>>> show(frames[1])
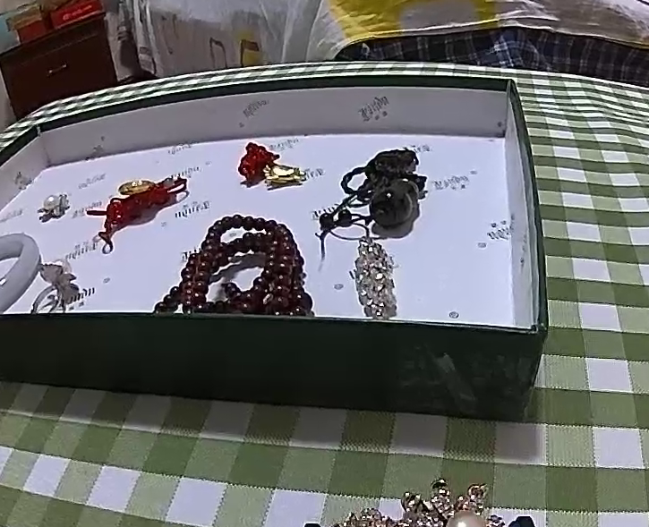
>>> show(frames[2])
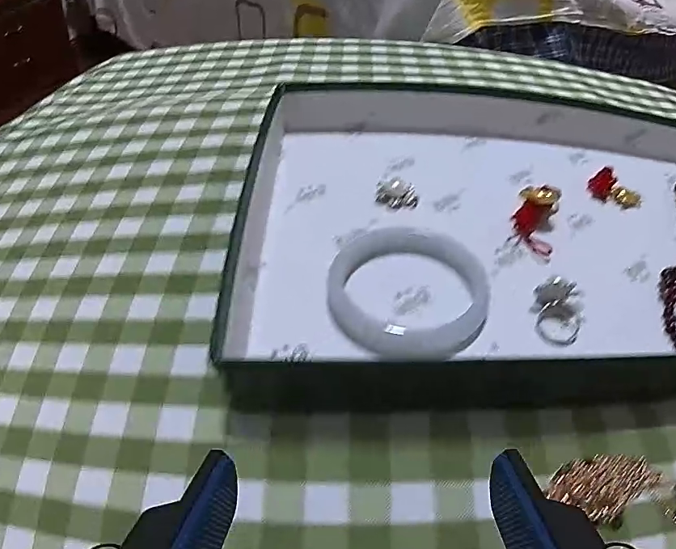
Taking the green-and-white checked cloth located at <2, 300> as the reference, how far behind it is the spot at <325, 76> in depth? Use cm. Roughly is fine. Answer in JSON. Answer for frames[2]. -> {"value_cm": 21}
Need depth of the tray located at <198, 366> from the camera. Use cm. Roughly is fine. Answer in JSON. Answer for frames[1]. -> {"value_cm": 16}
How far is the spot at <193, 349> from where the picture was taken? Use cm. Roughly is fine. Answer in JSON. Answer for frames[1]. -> {"value_cm": 15}
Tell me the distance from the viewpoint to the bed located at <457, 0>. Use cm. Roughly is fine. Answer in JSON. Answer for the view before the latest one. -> {"value_cm": 59}
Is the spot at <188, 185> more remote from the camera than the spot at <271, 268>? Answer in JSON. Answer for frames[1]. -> {"value": true}
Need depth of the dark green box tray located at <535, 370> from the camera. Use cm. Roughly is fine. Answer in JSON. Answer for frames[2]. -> {"value_cm": 15}
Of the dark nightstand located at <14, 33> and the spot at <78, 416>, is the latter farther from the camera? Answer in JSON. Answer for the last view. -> {"value": false}
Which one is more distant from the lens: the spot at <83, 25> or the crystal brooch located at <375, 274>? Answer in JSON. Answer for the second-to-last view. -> {"value": "spot at <83, 25>"}
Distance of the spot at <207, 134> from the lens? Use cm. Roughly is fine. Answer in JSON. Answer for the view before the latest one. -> {"value_cm": 34}
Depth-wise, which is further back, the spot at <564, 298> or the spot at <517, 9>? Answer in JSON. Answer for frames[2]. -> {"value": "spot at <517, 9>"}
